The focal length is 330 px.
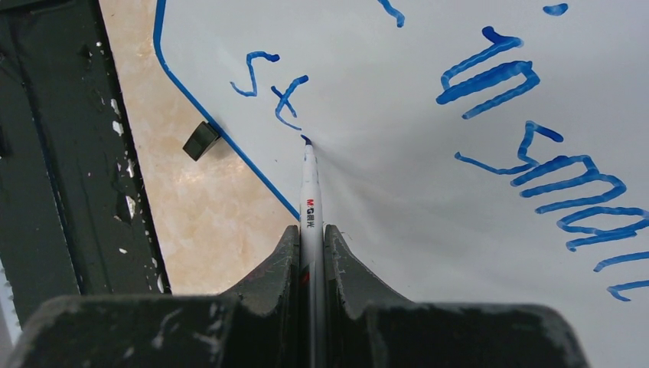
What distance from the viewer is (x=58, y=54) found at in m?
0.247

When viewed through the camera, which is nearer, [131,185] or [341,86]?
[341,86]

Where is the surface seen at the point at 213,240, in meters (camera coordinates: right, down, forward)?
(-0.086, 0.042, 0.258)

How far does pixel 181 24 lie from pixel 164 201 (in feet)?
0.433

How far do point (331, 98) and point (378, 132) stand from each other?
0.027m

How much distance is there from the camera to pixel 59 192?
25.4 centimetres

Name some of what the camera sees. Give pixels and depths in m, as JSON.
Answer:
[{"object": "whiteboard", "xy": [428, 199], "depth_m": 0.156}, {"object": "white marker", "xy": [309, 192], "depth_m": 0.153}]

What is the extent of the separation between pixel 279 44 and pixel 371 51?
48 mm

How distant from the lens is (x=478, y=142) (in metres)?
0.127

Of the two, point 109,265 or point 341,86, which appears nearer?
point 341,86

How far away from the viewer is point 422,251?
7.00 inches

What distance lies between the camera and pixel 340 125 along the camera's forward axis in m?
0.162

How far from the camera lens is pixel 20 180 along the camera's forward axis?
25.1 centimetres

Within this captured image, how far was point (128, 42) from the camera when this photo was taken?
249 millimetres

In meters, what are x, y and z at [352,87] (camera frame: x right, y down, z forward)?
(0.012, -0.044, 0.146)

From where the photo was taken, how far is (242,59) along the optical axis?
0.174m

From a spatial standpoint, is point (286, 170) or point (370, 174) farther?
point (286, 170)

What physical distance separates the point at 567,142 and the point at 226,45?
0.527ft
